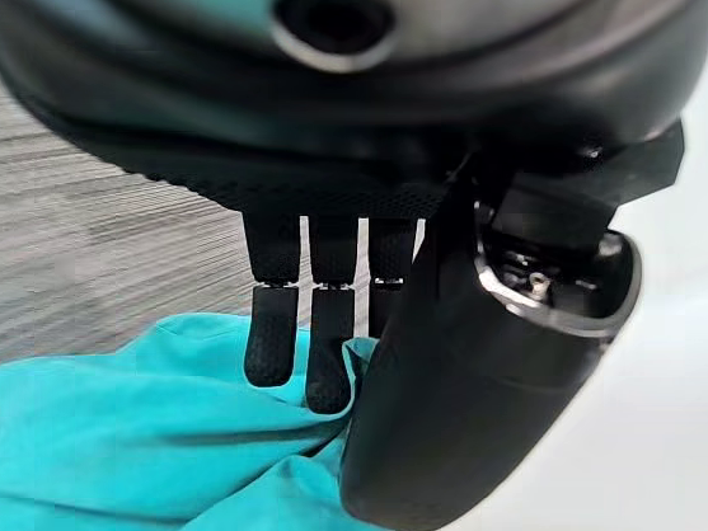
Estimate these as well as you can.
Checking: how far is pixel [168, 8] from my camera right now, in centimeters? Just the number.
4.7
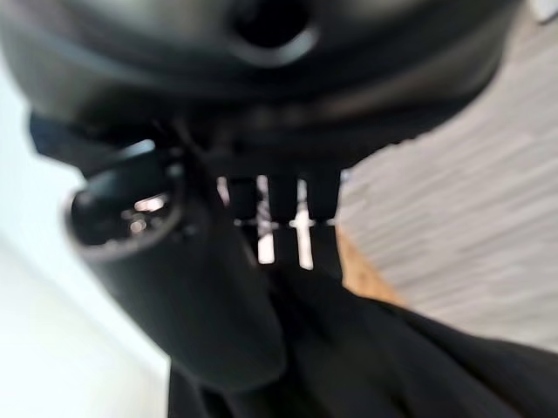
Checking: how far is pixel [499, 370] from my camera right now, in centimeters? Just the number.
9.3
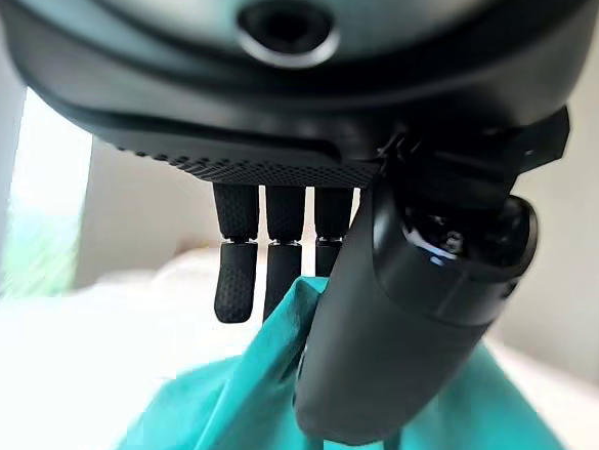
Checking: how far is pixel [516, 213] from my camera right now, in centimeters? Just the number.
6.6
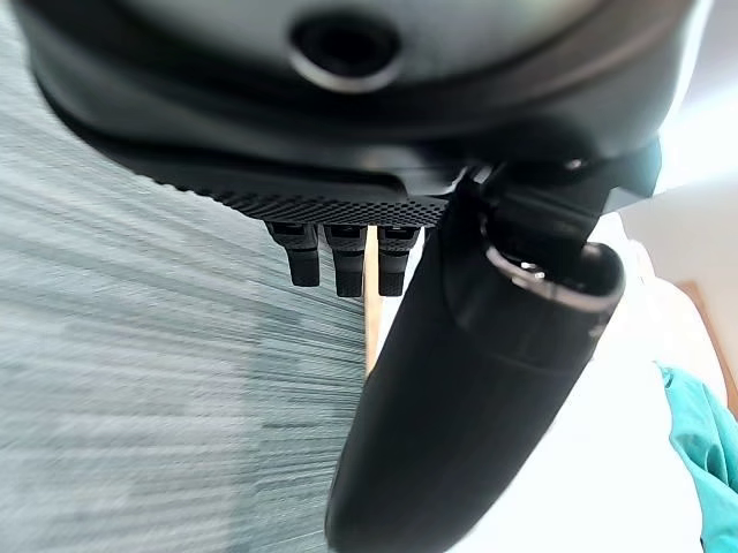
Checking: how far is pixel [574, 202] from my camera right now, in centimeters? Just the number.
6.2
